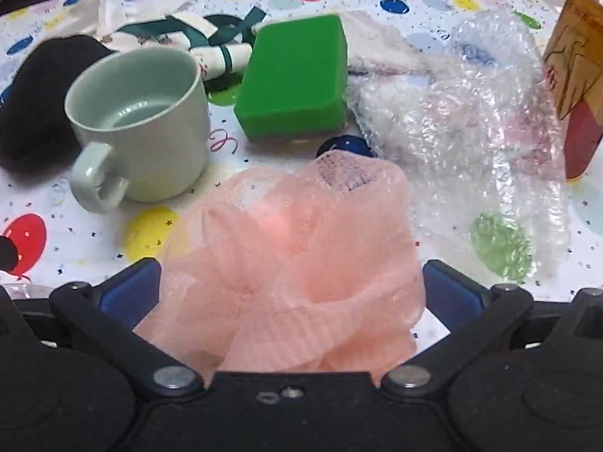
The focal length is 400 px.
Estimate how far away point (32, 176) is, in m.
0.267
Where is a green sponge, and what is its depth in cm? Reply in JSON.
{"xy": [294, 80], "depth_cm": 25.9}
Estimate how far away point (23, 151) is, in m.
0.239
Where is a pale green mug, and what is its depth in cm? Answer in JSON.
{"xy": [160, 150], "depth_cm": 21.3}
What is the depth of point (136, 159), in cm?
20.8
